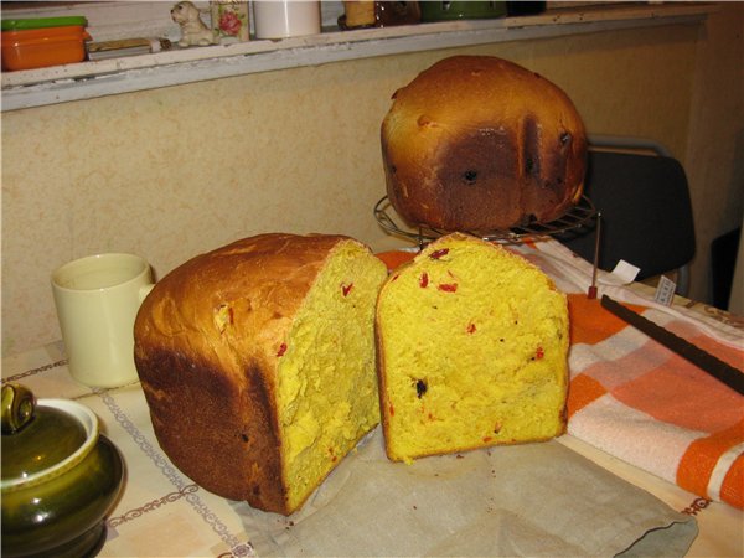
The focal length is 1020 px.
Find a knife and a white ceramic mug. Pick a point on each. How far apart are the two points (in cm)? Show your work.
Knife: at (678, 346), depth: about 76.2 cm
White ceramic mug: at (101, 315), depth: about 73.3 cm
Offset in the image plane: about 42.4 cm
Depth offset = 76.2 - 73.3 = 2.9 cm
Straight-line distance = sqrt(offset in the image plane^2 + depth offset^2) = sqrt(42.4^2 + 2.9^2) = 42.5 cm
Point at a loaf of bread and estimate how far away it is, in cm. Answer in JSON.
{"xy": [263, 363], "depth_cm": 62.5}
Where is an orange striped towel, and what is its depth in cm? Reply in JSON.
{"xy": [646, 385], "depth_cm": 73.9}
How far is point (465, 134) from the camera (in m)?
0.757
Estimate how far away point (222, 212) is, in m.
0.943
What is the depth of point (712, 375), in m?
0.736
